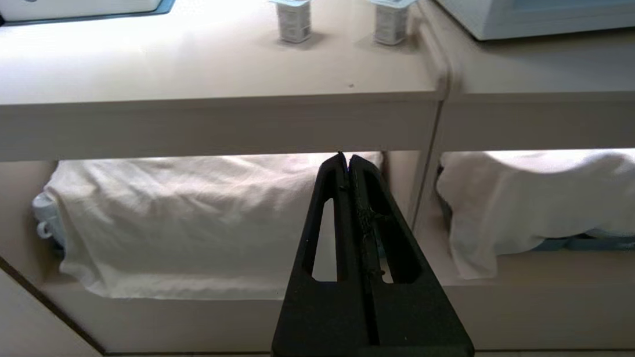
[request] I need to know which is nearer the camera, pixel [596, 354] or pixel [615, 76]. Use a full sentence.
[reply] Of pixel [596, 354] and pixel [615, 76], the one in front from the camera's view is pixel [615, 76].
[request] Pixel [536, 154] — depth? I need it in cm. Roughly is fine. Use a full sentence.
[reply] In this image, the depth of pixel [536, 154] is roughly 75 cm.
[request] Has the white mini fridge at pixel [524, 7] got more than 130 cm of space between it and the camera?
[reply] no
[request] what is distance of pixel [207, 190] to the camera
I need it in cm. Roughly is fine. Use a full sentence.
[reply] The camera sees pixel [207, 190] at a depth of 81 cm.
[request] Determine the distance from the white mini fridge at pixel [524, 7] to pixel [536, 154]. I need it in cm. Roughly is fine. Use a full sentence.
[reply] The white mini fridge at pixel [524, 7] and pixel [536, 154] are 33 cm apart.
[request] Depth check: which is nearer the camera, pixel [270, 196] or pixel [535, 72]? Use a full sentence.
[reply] Of pixel [270, 196] and pixel [535, 72], nearest the camera position is pixel [535, 72].
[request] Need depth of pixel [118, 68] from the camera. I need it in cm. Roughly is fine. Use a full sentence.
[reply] Seen from the camera, pixel [118, 68] lies at a depth of 54 cm.
